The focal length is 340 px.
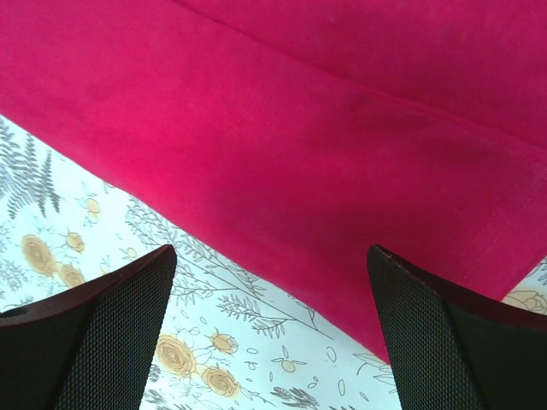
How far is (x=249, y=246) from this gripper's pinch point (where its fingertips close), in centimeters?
4.5

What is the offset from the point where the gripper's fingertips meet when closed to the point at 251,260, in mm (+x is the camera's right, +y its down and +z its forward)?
(-11, 11, 46)

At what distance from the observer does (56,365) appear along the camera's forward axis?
68 millimetres

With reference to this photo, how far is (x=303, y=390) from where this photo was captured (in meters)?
0.217

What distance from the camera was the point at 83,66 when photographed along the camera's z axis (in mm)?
192

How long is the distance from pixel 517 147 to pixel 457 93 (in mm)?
31

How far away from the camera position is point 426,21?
0.407 feet

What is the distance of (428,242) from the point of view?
154 millimetres

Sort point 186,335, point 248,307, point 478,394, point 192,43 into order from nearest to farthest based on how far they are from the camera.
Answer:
point 478,394 → point 192,43 → point 248,307 → point 186,335

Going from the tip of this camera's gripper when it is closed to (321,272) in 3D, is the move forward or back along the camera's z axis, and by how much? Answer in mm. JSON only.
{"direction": "forward", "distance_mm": 32}

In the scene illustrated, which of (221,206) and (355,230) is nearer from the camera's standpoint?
(355,230)

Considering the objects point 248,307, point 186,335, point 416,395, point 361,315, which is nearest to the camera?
point 416,395

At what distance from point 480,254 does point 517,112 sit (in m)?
0.061

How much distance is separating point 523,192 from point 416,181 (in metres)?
0.040

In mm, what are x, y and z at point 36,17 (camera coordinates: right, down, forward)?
(-139, -112, 194)

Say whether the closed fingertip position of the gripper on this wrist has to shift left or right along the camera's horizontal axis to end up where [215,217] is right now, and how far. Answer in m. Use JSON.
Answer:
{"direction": "left", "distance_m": 0.032}

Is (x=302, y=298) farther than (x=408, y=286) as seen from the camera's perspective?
Yes

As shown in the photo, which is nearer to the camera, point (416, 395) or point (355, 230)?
point (416, 395)

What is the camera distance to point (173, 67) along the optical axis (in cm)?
16.9

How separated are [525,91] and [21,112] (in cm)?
28.2

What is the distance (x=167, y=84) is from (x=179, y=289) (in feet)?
0.437

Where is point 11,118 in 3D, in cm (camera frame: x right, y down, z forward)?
(-18.2, -6.3, 23.1)

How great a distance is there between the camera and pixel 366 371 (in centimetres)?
19.2

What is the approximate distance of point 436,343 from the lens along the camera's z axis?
8.5 cm

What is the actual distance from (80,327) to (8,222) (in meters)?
0.278

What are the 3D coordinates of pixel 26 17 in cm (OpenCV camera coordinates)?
(-14.6, -11.3, 19.7)

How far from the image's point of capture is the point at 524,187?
5.22 inches
